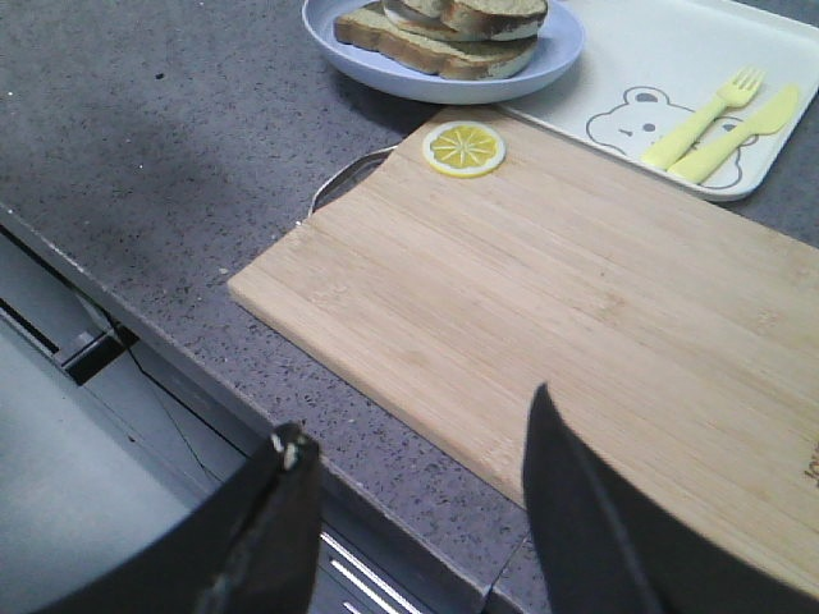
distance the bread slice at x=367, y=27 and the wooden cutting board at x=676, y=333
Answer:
328 mm
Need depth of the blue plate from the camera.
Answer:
511 mm
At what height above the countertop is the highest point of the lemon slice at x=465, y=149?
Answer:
21 mm
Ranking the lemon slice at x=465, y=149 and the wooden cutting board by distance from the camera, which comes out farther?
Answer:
the lemon slice
